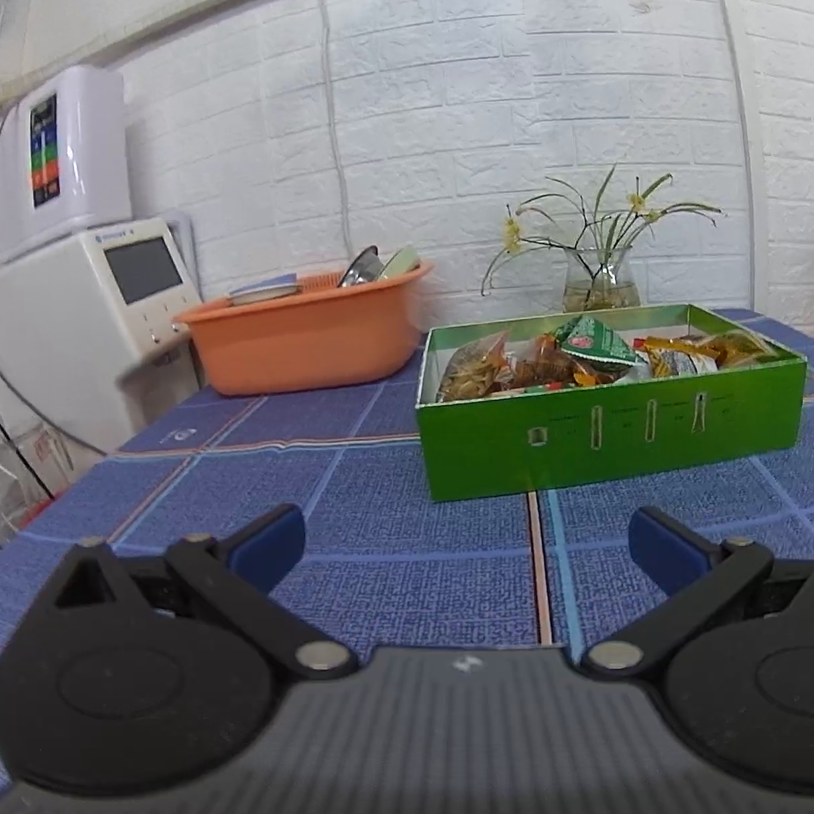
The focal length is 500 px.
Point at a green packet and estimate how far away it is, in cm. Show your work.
Location: (584, 337)
Opposite edges: (562, 326), (640, 365)
Size in the image = √((640 − 562)² + (365 − 326)²) = 87 px
True size ≈ 6.4 cm
Distance = focal length × true size / size in the image = 500 × 6.4 / 87 = 36.8 cm
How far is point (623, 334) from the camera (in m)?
0.50
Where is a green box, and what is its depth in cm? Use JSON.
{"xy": [569, 437], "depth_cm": 30.8}
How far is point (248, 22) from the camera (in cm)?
61.4
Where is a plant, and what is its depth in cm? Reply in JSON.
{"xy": [629, 219], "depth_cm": 63.3}
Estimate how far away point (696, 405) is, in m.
0.30
